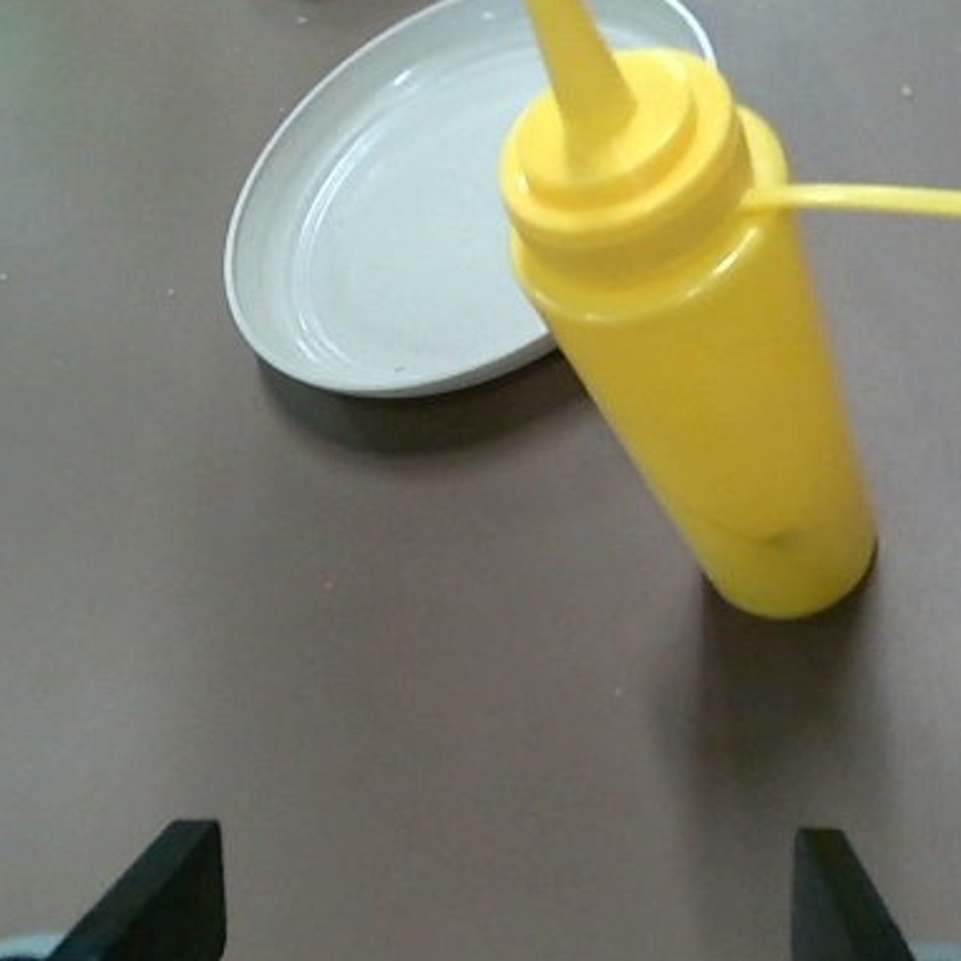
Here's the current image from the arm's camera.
Distance from the claw tips to the bottle is estimated at 95 mm.
